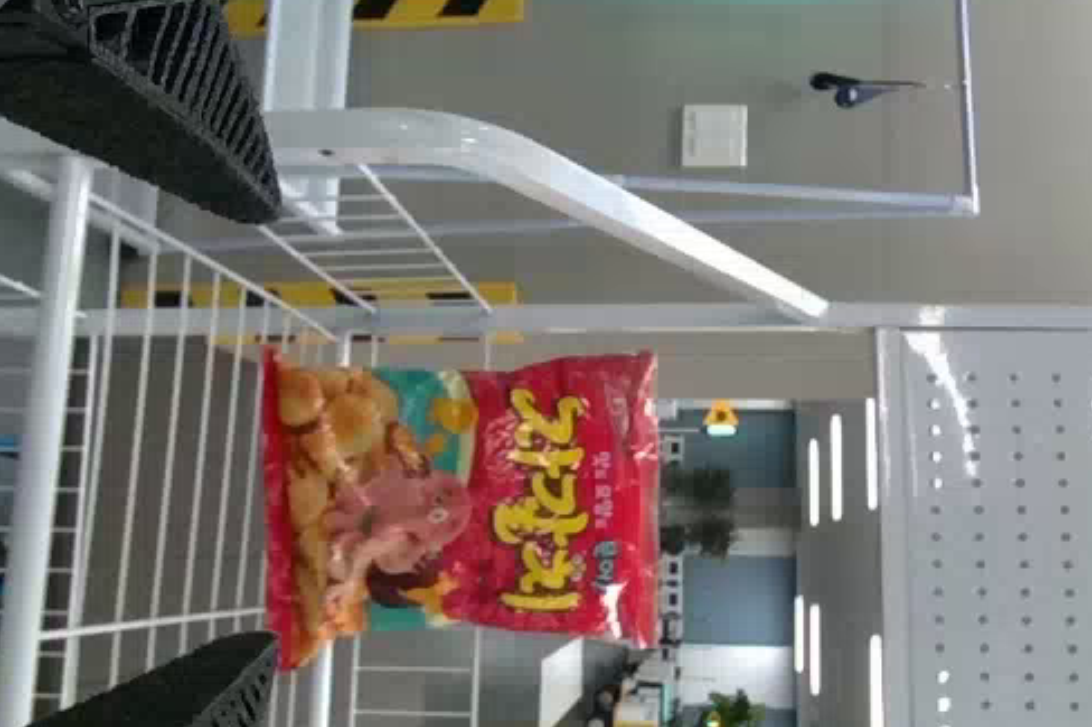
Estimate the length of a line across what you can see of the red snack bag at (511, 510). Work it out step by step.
Physical span ≈ 21.6 cm
Opposite edges: (269, 510), (656, 510)
Apparent span = 656 - 269 = 387 px
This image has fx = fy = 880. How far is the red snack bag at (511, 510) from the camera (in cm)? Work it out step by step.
Distance = focal length × physical span / apparent span = 880 × 21.6 / 387 = 49.1 cm
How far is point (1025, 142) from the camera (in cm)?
156.3
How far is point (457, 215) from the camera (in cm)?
167.1
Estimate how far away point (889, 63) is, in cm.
161.2
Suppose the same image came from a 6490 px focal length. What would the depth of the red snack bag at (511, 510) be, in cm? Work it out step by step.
Distance = focal length × physical span / apparent span = 6490 × 21.6 / 387 = 362.2 cm
